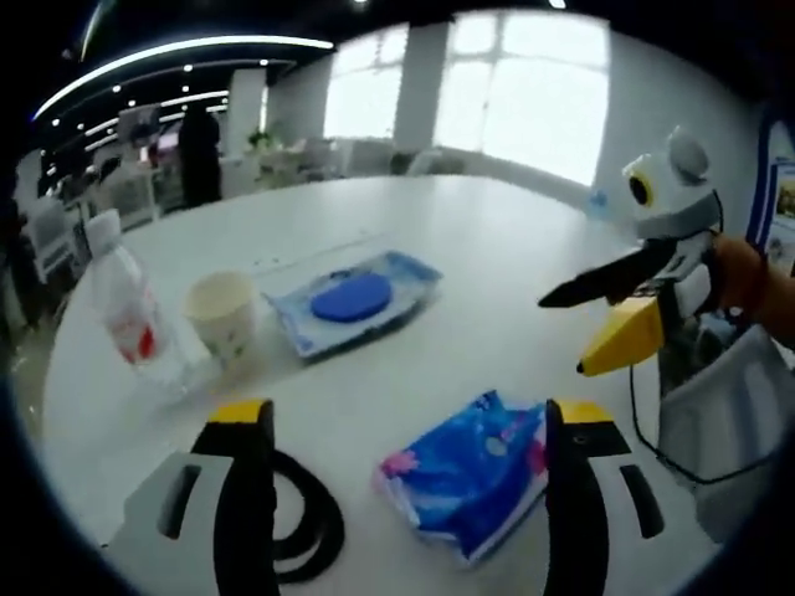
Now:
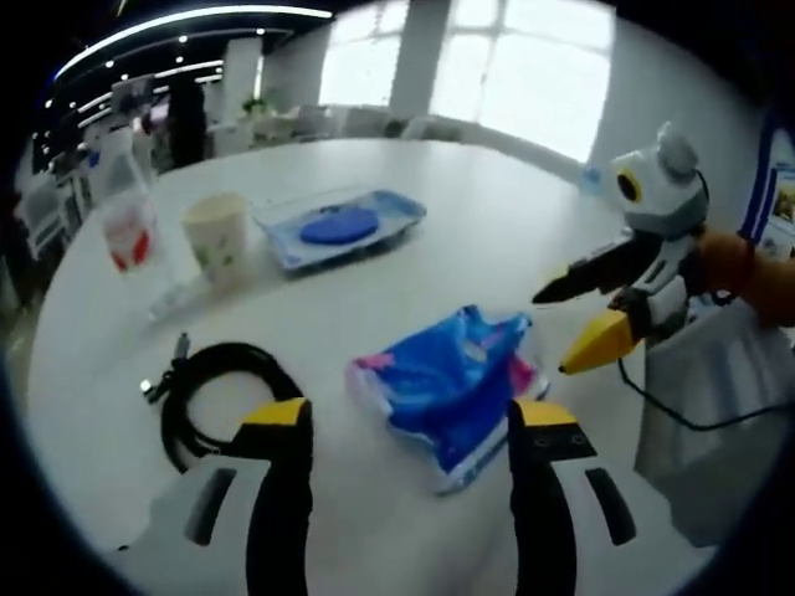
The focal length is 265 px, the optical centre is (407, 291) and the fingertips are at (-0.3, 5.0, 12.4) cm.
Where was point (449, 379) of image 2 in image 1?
[471, 478]
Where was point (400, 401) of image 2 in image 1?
[426, 507]
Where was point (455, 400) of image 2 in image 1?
[478, 501]
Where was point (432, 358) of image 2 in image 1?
[455, 456]
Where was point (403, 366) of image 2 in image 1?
[426, 468]
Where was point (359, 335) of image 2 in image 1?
[380, 431]
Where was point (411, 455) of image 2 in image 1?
[438, 553]
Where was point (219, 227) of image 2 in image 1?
[226, 323]
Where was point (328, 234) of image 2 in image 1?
[341, 311]
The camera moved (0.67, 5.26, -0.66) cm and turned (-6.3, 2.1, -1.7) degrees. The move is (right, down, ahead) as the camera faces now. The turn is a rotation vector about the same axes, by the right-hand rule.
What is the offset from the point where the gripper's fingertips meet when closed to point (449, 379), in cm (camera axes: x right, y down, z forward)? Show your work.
Match in image 1: (471, 478)
Lens distortion: too large to triangulate
Depth by eye ≈ 15.7 cm
Right of the camera ≈ 2.6 cm
Down from the camera ≈ 5.5 cm
Offset = (right, down, depth) - fingertips = (2.6, 5.5, 15.7) - (-0.3, 5.0, 12.4) = (2.9, 0.5, 3.3) cm
Would the fingertips close on that exact spot? no
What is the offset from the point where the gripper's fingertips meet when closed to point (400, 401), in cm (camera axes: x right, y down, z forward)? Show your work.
Match in image 1: (426, 507)
Lens distortion: too large to triangulate
Depth by eye ≈ 13.2 cm
Right of the camera ≈ -0.4 cm
Down from the camera ≈ 5.9 cm
Offset = (right, down, depth) - fingertips = (-0.4, 5.9, 13.2) - (-0.3, 5.0, 12.4) = (-0.1, 0.9, 0.8) cm
Would the fingertips close on that exact spot? maybe
